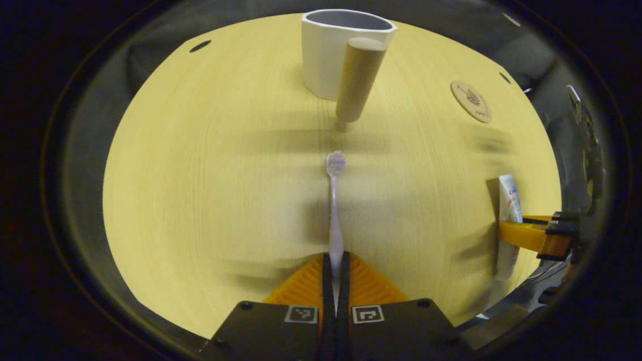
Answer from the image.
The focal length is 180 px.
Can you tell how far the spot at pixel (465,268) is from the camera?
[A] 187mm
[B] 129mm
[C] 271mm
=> B
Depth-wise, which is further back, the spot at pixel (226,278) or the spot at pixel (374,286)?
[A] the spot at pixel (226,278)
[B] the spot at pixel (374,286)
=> A
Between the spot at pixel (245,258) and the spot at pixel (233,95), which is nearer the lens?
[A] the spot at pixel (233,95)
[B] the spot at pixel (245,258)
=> B
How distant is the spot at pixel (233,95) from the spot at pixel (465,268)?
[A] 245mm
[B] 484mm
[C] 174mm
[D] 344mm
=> D
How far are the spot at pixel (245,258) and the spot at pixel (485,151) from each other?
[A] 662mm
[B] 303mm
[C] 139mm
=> B
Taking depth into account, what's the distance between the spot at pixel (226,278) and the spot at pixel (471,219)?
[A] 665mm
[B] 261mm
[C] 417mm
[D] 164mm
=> B
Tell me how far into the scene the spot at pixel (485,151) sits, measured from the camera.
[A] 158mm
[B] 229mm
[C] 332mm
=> A
